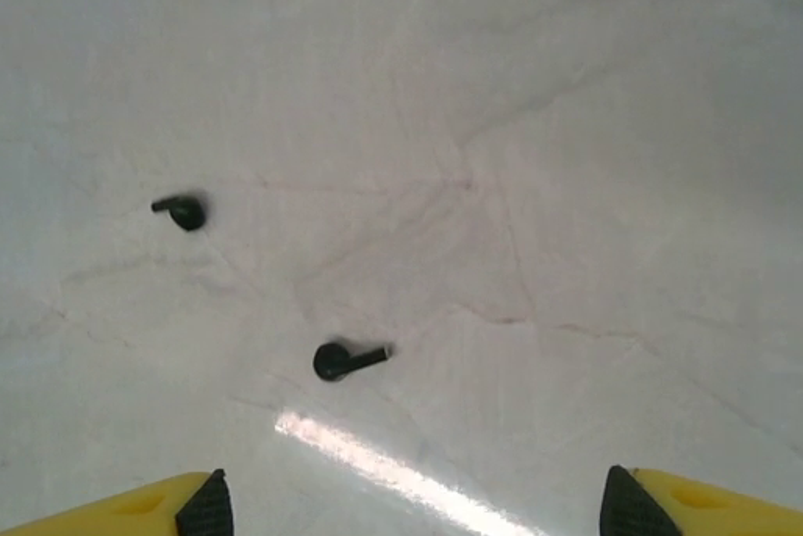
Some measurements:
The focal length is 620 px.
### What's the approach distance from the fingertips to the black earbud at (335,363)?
5.5 in.

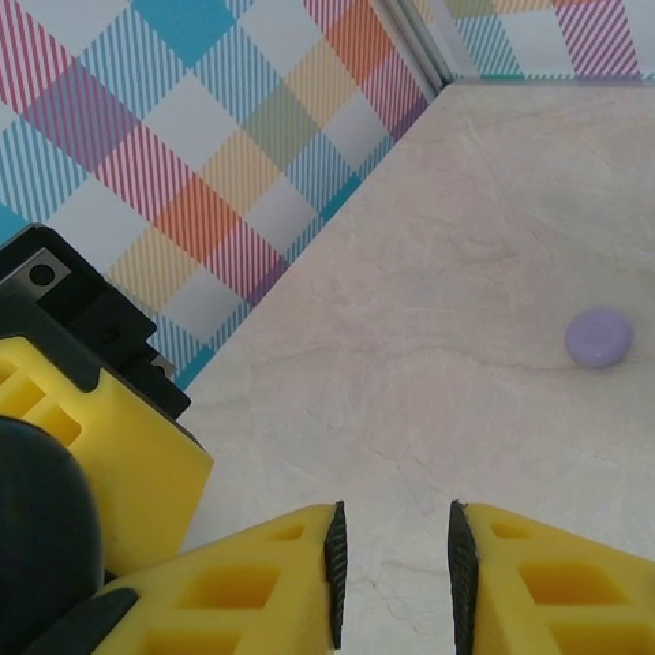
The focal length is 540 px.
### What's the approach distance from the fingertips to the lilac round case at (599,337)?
11.9 in.

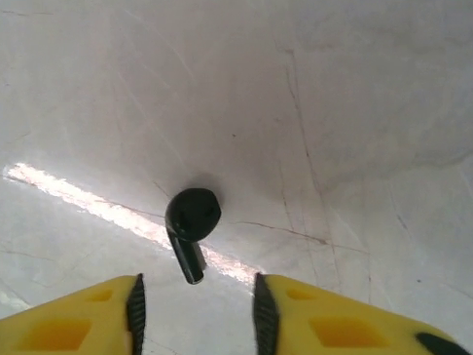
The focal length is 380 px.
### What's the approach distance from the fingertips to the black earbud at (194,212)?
1.0 in.

